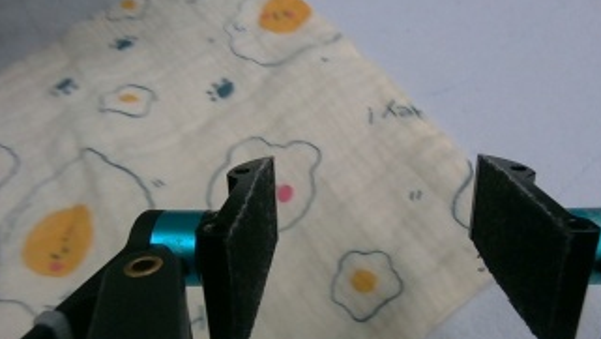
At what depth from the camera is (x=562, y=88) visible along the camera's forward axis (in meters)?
0.193

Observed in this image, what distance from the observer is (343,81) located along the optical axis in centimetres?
22.2

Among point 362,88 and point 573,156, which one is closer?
point 573,156

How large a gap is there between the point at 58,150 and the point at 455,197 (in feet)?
0.680

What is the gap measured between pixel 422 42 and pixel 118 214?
7.25 inches

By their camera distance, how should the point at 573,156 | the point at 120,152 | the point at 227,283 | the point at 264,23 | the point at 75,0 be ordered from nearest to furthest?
the point at 227,283, the point at 573,156, the point at 120,152, the point at 264,23, the point at 75,0

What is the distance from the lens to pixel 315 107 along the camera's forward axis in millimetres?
215

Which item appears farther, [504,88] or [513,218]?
[504,88]

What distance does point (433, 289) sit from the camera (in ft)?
0.509

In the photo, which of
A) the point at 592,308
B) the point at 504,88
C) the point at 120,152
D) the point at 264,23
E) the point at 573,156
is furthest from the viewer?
the point at 264,23

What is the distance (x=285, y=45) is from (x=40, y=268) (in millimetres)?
169

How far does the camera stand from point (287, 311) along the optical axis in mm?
161

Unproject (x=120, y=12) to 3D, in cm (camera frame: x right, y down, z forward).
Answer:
(-12.4, -10.9, 29.2)

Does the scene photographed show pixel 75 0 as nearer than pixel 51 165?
No

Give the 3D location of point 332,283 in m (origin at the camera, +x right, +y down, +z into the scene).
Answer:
(0.013, 0.046, 0.164)

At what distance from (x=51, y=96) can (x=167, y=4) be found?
0.096 m

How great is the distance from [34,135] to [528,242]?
0.256 m

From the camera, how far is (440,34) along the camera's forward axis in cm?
22.8

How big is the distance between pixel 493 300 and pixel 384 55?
0.462 ft

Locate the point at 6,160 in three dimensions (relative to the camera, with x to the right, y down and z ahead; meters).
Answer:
(-0.159, -0.005, 0.234)

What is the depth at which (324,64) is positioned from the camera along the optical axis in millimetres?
231

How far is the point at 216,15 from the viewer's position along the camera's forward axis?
272mm

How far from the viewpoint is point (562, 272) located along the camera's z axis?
2.59 inches
